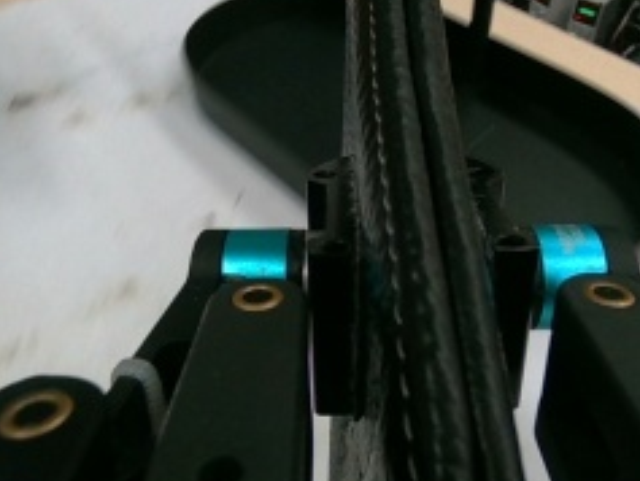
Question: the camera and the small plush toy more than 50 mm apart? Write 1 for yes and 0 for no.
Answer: The camera can't see the small plush toy from here.

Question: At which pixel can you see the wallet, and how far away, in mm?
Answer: (398, 79), 86 mm

